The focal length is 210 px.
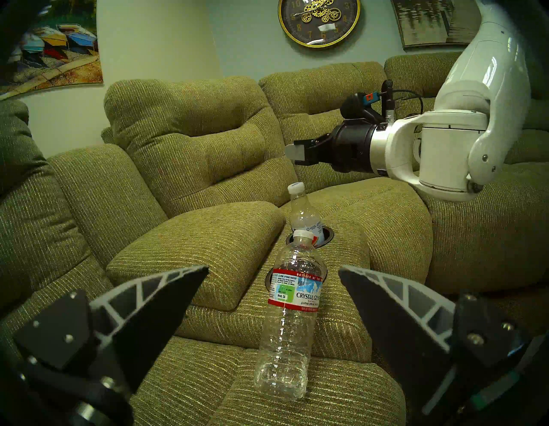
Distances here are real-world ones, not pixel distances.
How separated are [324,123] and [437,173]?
36.88 inches

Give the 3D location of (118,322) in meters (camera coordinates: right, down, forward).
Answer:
(-0.050, 0.036, 0.058)

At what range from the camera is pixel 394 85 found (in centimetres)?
102.4

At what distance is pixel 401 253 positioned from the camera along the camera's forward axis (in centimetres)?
56.9

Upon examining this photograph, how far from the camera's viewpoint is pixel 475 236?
1.902ft

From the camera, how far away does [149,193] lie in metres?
0.689

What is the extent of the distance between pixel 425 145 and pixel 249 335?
0.345m

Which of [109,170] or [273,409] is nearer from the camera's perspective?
[273,409]

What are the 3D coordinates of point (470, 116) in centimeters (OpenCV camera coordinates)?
(19.1, -9.2, 16.2)

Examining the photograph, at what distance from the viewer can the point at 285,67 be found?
152.0 cm

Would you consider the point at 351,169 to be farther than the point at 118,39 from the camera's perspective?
No

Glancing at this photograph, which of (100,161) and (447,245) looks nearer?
(100,161)

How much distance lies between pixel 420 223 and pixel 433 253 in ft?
0.472

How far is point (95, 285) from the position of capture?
1.232 ft

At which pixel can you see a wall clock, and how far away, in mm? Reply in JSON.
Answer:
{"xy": [318, 22], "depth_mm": 1279}

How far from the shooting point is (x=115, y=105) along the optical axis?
61.0cm

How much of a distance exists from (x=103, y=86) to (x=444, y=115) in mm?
1264

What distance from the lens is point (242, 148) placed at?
86.4 cm
